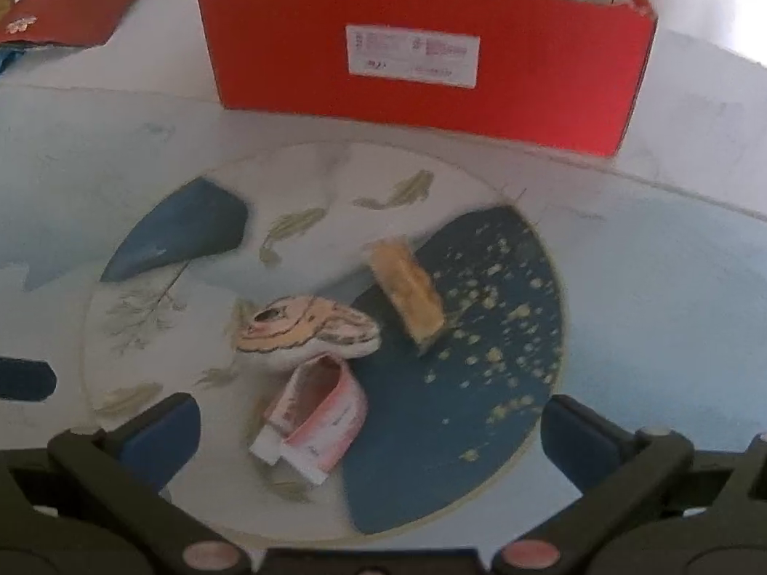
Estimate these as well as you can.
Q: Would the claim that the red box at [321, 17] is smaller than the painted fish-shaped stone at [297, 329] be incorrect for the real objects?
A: yes
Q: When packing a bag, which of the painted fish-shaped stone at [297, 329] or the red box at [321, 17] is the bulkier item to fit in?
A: the red box
